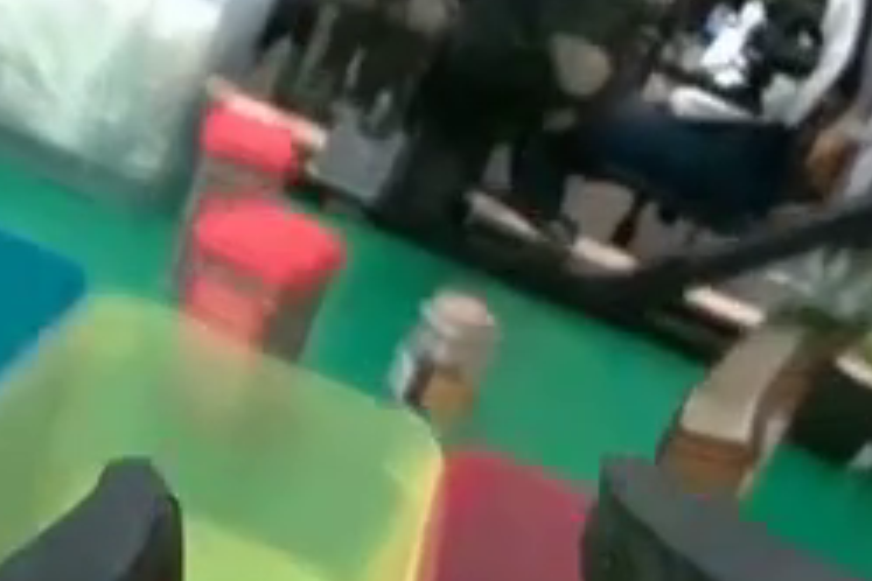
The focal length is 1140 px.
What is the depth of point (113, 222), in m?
0.71
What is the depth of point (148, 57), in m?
0.69
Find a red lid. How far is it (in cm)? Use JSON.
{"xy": [267, 239], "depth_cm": 45.5}
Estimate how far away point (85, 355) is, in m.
0.44
